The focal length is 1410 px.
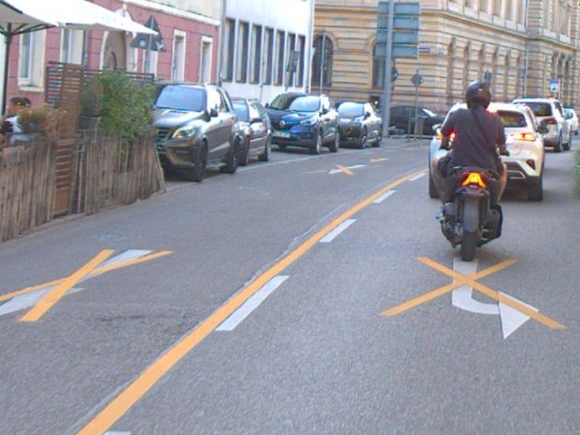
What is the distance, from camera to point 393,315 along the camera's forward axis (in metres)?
10.2

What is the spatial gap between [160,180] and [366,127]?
24063mm

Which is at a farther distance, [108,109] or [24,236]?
[108,109]

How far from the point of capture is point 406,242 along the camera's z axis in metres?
15.5

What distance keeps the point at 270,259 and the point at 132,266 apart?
137cm

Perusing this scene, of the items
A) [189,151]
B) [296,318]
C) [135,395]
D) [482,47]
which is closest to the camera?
[135,395]

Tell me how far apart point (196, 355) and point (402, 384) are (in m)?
1.43

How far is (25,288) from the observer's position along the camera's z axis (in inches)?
452

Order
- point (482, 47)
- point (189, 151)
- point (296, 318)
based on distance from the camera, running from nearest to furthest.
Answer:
point (296, 318), point (189, 151), point (482, 47)

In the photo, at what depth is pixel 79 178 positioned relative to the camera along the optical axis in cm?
1828

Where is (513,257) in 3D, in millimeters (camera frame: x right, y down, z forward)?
(2197, 382, 13905)

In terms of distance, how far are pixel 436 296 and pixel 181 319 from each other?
2.16 meters

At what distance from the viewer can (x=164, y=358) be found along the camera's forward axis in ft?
27.8

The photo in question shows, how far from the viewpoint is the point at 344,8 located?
7109 cm

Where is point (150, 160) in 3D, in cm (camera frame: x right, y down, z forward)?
(-211, -83, 2157)

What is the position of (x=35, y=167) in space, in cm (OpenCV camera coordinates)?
(-286, -54, 1611)

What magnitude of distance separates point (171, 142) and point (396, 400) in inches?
618

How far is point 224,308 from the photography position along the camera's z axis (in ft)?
33.9

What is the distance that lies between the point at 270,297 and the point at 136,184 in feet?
31.9

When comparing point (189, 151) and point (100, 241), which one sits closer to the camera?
point (100, 241)

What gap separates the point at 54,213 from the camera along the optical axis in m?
17.1

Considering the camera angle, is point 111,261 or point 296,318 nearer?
point 296,318

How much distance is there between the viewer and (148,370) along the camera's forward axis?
26.5 ft
